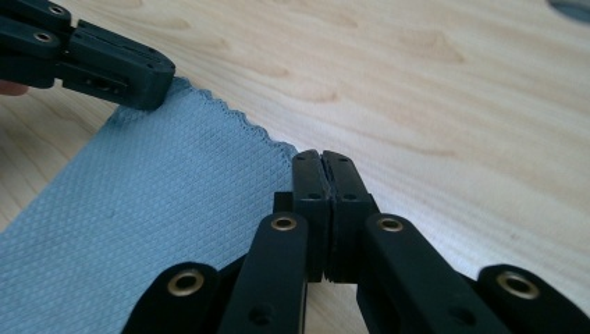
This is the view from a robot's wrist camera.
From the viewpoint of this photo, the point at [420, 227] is 12.8 centimeters away.
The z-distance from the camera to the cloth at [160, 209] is 10.4 centimeters.
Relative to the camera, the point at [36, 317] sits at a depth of 9.3 centimeters.
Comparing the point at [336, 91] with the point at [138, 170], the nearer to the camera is the point at [138, 170].
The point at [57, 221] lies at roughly 10.2 centimeters from the camera.
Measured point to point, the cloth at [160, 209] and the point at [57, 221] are 3.5 centimeters apart.
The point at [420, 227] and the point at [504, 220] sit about 3.5 centimeters from each other.
